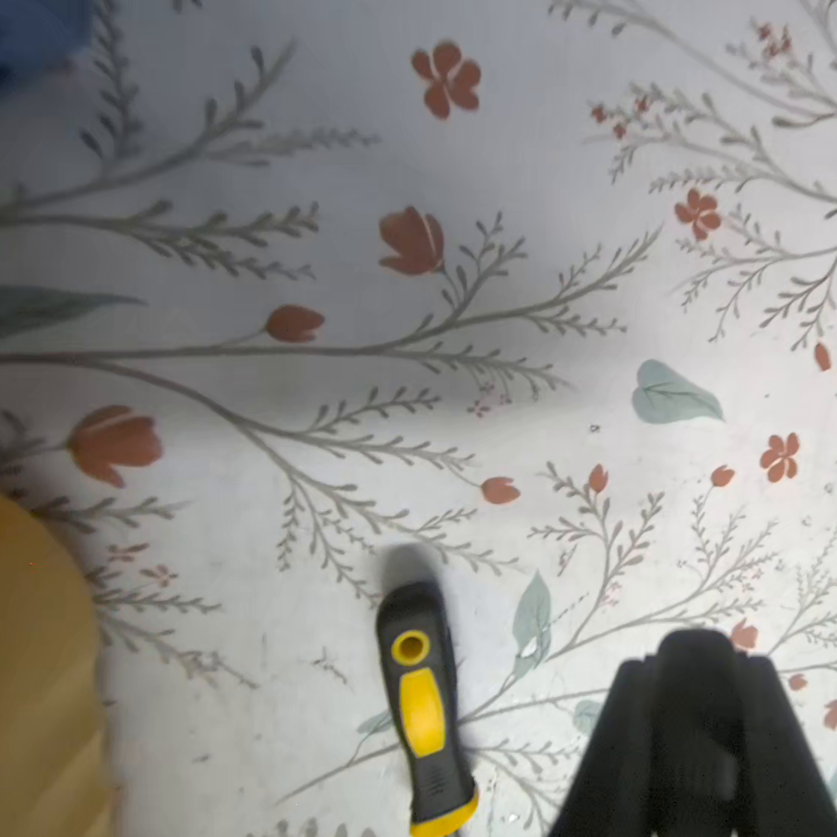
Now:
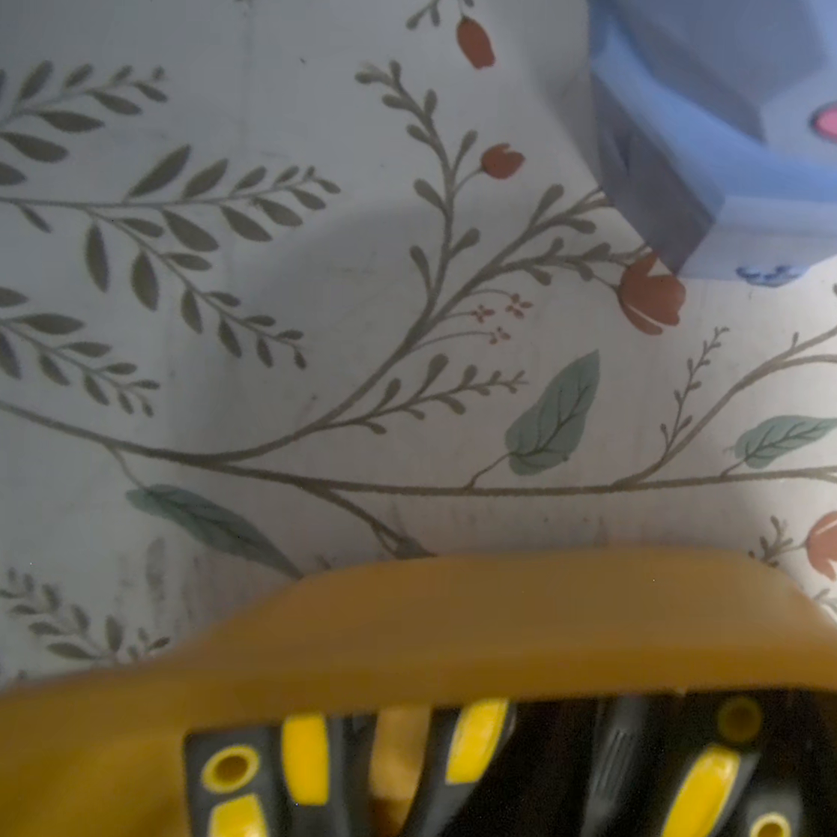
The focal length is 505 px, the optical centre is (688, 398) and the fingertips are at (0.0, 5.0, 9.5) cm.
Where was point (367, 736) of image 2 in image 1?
out of view
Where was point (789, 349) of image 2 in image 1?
[12, 203]
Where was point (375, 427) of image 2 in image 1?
out of view
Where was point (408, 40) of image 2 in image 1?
out of view
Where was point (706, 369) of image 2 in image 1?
out of view
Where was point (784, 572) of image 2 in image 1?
[33, 478]
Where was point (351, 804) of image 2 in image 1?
out of view
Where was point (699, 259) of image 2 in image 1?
out of view
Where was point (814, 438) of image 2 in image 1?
[68, 316]
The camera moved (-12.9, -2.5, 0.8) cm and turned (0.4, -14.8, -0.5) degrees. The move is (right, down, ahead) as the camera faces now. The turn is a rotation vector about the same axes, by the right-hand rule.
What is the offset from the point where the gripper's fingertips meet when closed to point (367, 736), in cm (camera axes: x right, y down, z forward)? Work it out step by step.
In image 1: out of view, so can't triangulate
Depth ~ 10.8 cm
Right of the camera ~ -6.9 cm
Down from the camera ~ 6.8 cm
From the fingertips = (right, down, depth) - fingertips = (-6.9, 6.8, 10.8) - (0.0, 5.0, 9.5) = (-6.9, 1.8, 1.3) cm
Is that point where the fingertips would close? no
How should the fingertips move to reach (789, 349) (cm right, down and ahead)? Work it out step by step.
In image 1: (12, 203)
Lens distortion: small
Without the rotation = (12, 203) rotated by (-0.4, 14.8, 0.5) degrees = (289, 248)
Shift in x = 289 - 789 = -500 px
Pixels from centre = 289 - 688 = -399 px
Depth = (focal length * move right - pixels from centre * move ahead) / shift = (505 * (-12.9) - (-399) * 0.8) / (-500) = (-6514.5 - (-319.2)) / (-500) = -6195.3 / (-500) = 12.4 cm
Right of the camera = (x - centre x) * depth / focal length = (789 - 688) * 12.4 / 505 = 2.5 cm
Down from the camera = (y - centre y) * depth / focal length = (349 - 398) * 12.4 / 505 = -1.2 cm
From the fingertips = (right, down, depth) - fingertips = (2.5, -1.2, 12.4) - (0.0, 5.0, 9.5) = (2.5, -6.2, 2.9) cm
Is that point where the fingertips would close? no
